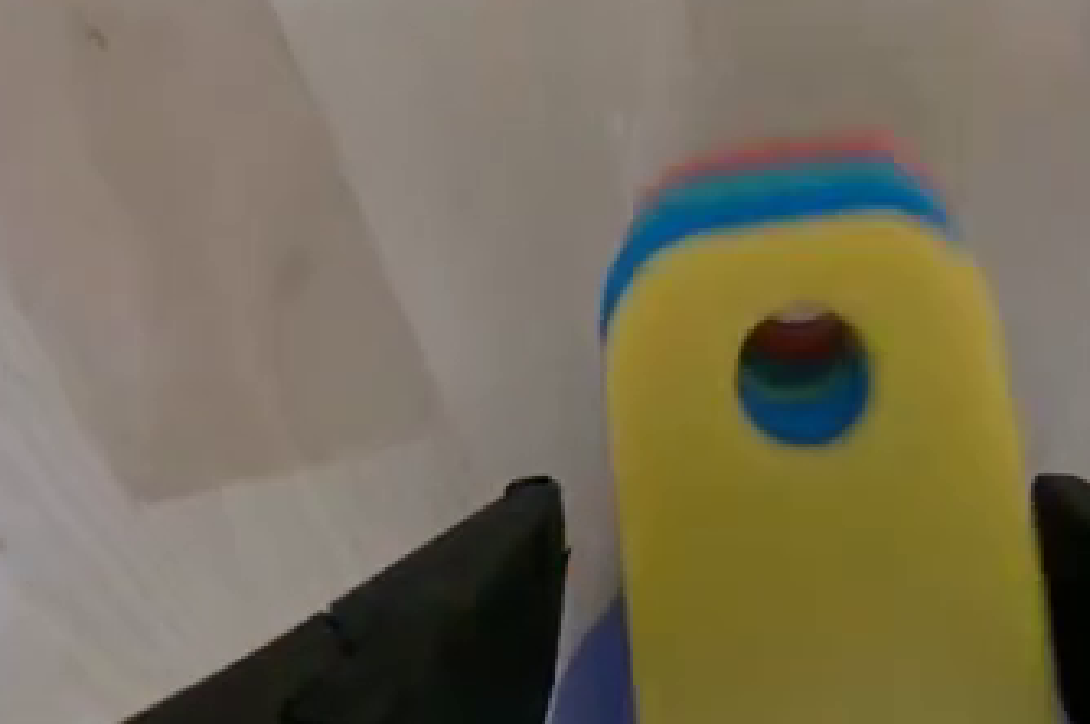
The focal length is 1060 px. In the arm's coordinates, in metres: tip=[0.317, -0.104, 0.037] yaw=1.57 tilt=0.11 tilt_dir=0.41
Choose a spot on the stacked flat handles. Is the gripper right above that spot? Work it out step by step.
Stacked flat handles: pixel (833, 598)
Where the gripper would land: (792, 519)
Offset right in the image ≈ -0.001 m
Offset up in the image ≈ 0.013 m (as if seen from straight overhead; perspective puts the point's pixel below the landing spot)
Image right, in the arm's axes = (cos(yaw), sin(yaw)) = (cos(1.57), sin(1.57)) = (0.001, 1.000)
Image up, in the arm's axes = (-sin(yaw), cos(yaw)) = (-1.000, 0.001)
Move = offset right * image right + offset up * image up = -0.001 * (0.001, 1.000) + 0.013 * (-1.000, 0.001) = (-0.013, -0.001) m
Target = tip + move = (0.317, -0.104) + (-0.013, -0.001) = (0.304, -0.105) m
Distance to move = sqrt((-0.013)^2 + (-0.001)^2) = 0.013 m
Lined up (within 0.02 m)? 0.013 < 0.02, so yes
